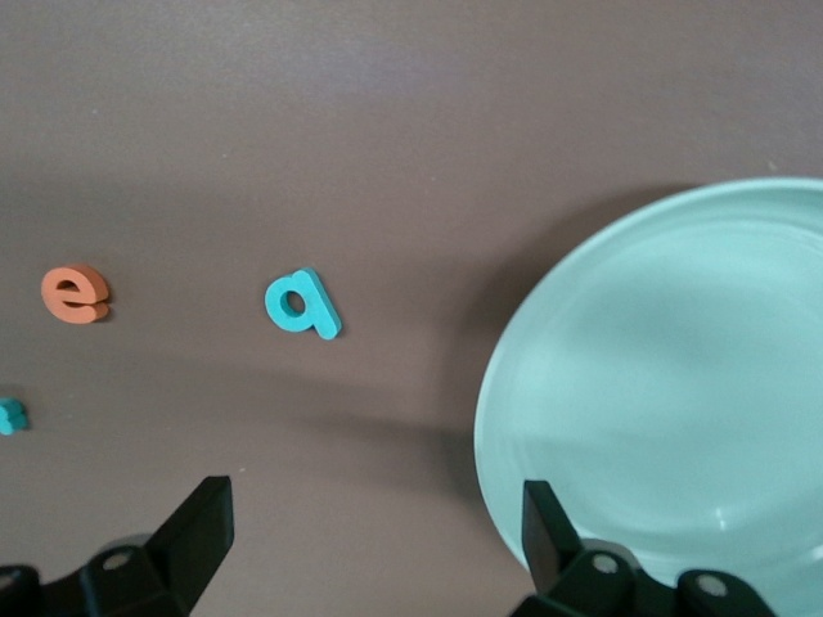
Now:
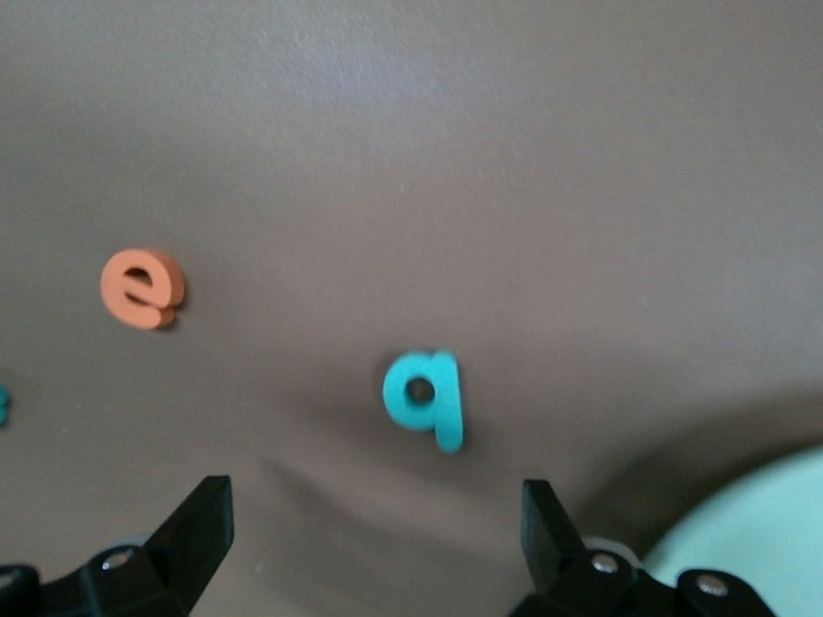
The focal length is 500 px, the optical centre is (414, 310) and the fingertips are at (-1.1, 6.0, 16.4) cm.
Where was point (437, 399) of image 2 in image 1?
[307, 304]
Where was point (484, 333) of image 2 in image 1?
[325, 245]
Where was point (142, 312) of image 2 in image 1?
[81, 312]
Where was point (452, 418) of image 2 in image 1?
[323, 315]
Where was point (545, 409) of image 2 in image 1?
[390, 285]
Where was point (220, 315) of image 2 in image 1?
[138, 296]
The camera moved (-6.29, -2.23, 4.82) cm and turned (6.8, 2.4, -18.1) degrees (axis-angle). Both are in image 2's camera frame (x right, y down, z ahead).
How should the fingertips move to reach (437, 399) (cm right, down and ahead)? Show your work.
Same point in image 1: (307, 304)
Lens distortion: small
Corrected for the turn = (307, 304) rotated by (-6.8, -2.4, 18.1) degrees = (283, 326)
Parallax in x = 283 − 437 = -154 px
Pixels from centre = 283 − 414 = -131 px
Depth = (focal length × move right − pixels from centre × move ahead) ÷ parallax = (500 × (-6.29) − (-131) × 4.82) ÷ (-154) = (-3145 − (-631.42)) ÷ (-154) = -2513.58 ÷ (-154) = 16.3 cm
Right of the camera = (x − centre x) × depth ÷ focal length = (437 − 414) × 16.3 ÷ 500 = 0.7 cm
Down from the camera = (y − centre y) × depth ÷ focal length = (399 − 310) × 16.3 ÷ 500 = 2.9 cm
Offset = (right, down, depth) − fingertips = (0.7, 2.9, 16.3) − (-1.1, 6.0, 16.4) = (1.8, -3.1, -0.1) cm
If I closed now, would that point be between the fingertips? no
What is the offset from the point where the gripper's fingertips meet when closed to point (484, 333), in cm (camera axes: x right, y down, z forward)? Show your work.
Same point in image 1: (325, 245)
Lens distortion: small
Corrected for the turn = (325, 245) rotated by (-6.8, -2.4, 18.1) degrees = (320, 276)
Parallax in x = 320 − 484 = -164 px
Pixels from centre = 320 − 414 = -94 px
Depth = (focal length × move right − pixels from centre × move ahead) ÷ parallax = (500 × (-6.29) − (-94) × 4.82) ÷ (-164) = (-3145 − (-453.08)) ÷ (-164) = -2691.92 ÷ (-164) = 16.4 cm
Right of the camera = (x − centre x) × depth ÷ focal length = (484 − 414) × 16.4 ÷ 500 = 2.3 cm
Down from the camera = (y − centre y) × depth ÷ focal length = (333 − 310) × 16.4 ÷ 500 = 0.8 cm
Offset = (right, down, depth) − fingertips = (2.3, 0.8, 16.4) − (-1.1, 6.0, 16.4) = (3.4, -5.2, 0.0) cm
If I closed now, would that point be between the fingertips? no
